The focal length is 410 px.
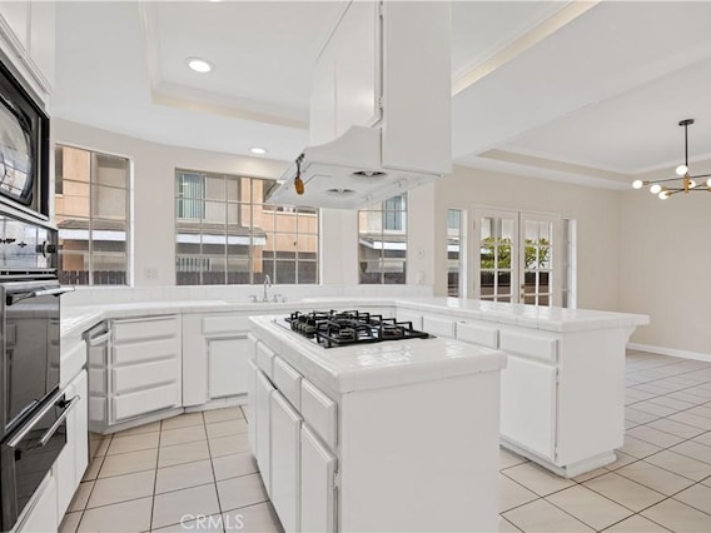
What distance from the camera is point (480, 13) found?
2253mm

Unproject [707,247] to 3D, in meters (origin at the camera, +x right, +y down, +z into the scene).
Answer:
(4.64, -0.26, 5.24)

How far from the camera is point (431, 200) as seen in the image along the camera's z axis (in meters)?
4.74

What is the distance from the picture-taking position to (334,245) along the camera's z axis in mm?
4597

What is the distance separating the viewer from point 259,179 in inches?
174

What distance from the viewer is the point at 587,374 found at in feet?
7.56

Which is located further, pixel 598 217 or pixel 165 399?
pixel 598 217

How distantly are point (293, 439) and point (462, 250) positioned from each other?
4115 mm

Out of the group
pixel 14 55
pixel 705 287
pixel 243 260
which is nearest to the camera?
pixel 14 55

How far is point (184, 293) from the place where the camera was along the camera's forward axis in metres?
3.91

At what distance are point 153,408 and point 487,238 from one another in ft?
13.8

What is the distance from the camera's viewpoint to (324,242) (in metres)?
4.55

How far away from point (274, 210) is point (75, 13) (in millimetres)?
2606

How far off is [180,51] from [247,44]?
452 millimetres

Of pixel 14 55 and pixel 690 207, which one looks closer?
pixel 14 55

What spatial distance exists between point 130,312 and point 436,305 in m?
2.27

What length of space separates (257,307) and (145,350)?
88 cm

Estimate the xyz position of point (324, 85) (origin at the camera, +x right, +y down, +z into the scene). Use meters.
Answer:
(-0.17, -1.04, 2.34)

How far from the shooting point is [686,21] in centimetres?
198

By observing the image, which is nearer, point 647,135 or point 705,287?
point 647,135

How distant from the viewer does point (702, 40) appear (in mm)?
2143

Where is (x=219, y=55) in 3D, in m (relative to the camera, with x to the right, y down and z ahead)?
(-0.90, -1.40, 2.72)

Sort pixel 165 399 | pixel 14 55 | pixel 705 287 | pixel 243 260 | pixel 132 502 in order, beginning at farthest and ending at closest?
1. pixel 705 287
2. pixel 243 260
3. pixel 165 399
4. pixel 132 502
5. pixel 14 55
